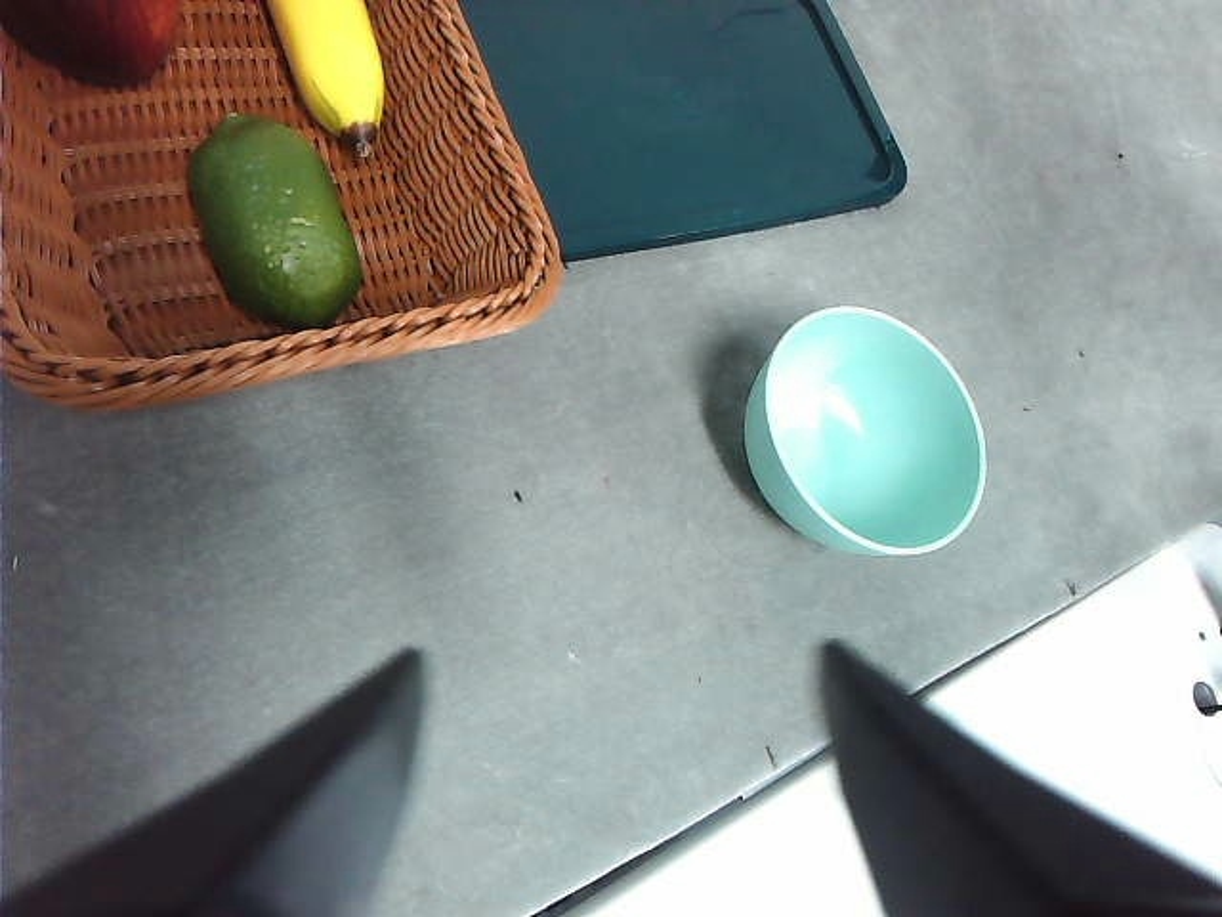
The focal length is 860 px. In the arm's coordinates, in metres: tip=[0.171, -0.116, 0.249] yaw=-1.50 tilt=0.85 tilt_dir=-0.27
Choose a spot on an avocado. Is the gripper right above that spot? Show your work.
Avocado: at (273, 222)
Spot straight below the gripper: (407, 783)
Offset right in the image ≈ -0.073 m
Offset up in the image ≈ 0.177 m
Image right, in the arm's axes = (cos(yaw), sin(yaw)) = (cos(-1.50), sin(-1.50)) = (0.071, -0.997)
Image up, in the arm's axes = (-sin(yaw), cos(yaw)) = (0.997, 0.071)
Move = offset right · image right + offset up · image up = -0.073 · (0.071, -0.997) + 0.177 · (0.997, 0.071) = (0.171, 0.085) m
New position = tip + move = (0.171, -0.116) + (0.171, 0.085) = (0.342, -0.031) m
Distance to move = √(0.171² + 0.085²) = 0.191 m
Lined up (within 0.02 m)? 0.191 ≥ 0.02, so no
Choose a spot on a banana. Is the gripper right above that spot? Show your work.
Banana: at (327, 56)
Spot straight below the gripper: (407, 783)
Offset right in the image ≈ -0.067 m
Offset up in the image ≈ 0.270 m
Image right, in the arm's axes = (cos(yaw), sin(yaw)) = (cos(-1.50), sin(-1.50)) = (0.071, -0.997)
Image up, in the arm's axes = (-sin(yaw), cos(yaw)) = (0.997, 0.071)
Move = offset right · image right + offset up · image up = -0.067 · (0.071, -0.997) + 0.270 · (0.997, 0.071) = (0.264, 0.086) m
New position = tip + move = (0.171, -0.116) + (0.264, 0.086) = (0.435, -0.030) m
Distance to move = √(0.264² + 0.086²) = 0.278 m
Lined up (within 0.02 m)? 0.278 ≥ 0.02, so no
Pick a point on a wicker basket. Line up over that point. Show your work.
Wicker basket: at (289, 356)
Spot straight below the gripper: (407, 783)
Offset right in the image ≈ -0.061 m
Offset up in the image ≈ 0.130 m
Image right, in the arm's axes = (cos(yaw), sin(yaw)) = (cos(-1.50), sin(-1.50)) = (0.071, -0.997)
Image up, in the arm's axes = (-sin(yaw), cos(yaw)) = (0.997, 0.071)
Move = offset right · image right + offset up · image up = -0.061 · (0.071, -0.997) + 0.130 · (0.997, 0.071) = (0.125, 0.070) m
New position = tip + move = (0.171, -0.116) + (0.125, 0.070) = (0.296, -0.046) m
Distance to move = √(0.125² + 0.070²) = 0.143 m
Lined up to begin with (within 0.02 m)? 0.143 ≥ 0.02, so no
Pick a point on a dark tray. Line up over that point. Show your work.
Dark tray: at (669, 115)
Spot straight below the gripper: (407, 783)
Offset right in the image ≈ 0.106 m
Offset up in the image ≈ 0.344 m
Image right, in the arm's axes = (cos(yaw), sin(yaw)) = (cos(-1.50), sin(-1.50)) = (0.071, -0.997)
Image up, in the arm's axes = (-sin(yaw), cos(yaw)) = (0.997, 0.071)
Move = offset right · image right + offset up · image up = 0.106 · (0.071, -0.997) + 0.344 · (0.997, 0.071) = (0.350, -0.081) m
New position = tip + move = (0.171, -0.116) + (0.350, -0.081) = (0.521, -0.197) m
Distance to move = √(0.350² + (-0.081)²) = 0.359 m
Lined up to begin with (within 0.02 m)? 0.359 ≥ 0.02, so no
